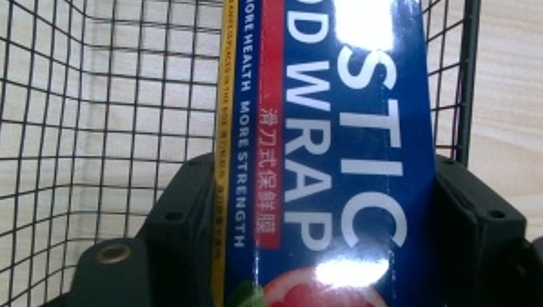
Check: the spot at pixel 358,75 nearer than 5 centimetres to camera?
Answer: nope
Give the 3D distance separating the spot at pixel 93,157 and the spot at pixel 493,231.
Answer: About 17.2 centimetres apart.
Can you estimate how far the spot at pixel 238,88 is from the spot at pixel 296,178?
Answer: approx 2.4 centimetres
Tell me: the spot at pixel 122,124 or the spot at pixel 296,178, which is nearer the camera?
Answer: The spot at pixel 296,178.
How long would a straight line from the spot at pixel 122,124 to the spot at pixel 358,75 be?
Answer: My estimate is 13.5 centimetres.
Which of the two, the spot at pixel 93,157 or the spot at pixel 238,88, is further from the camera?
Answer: Looks like the spot at pixel 93,157.
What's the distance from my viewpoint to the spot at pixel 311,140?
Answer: 8.2 centimetres from the camera.
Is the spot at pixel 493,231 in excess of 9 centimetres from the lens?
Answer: nope
